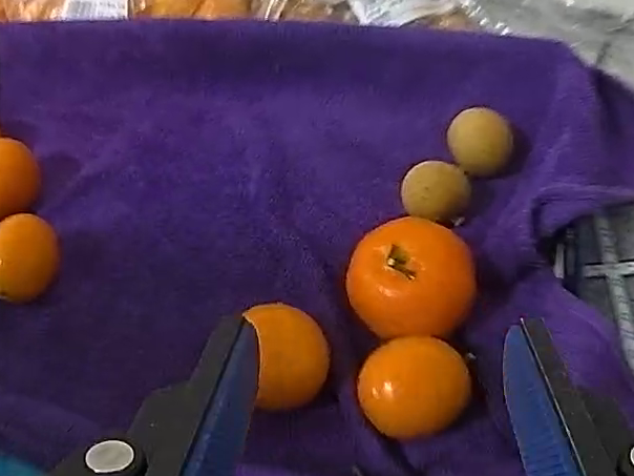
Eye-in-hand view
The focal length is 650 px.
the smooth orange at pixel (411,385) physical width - 0.033 metres
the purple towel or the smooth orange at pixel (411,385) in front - the smooth orange
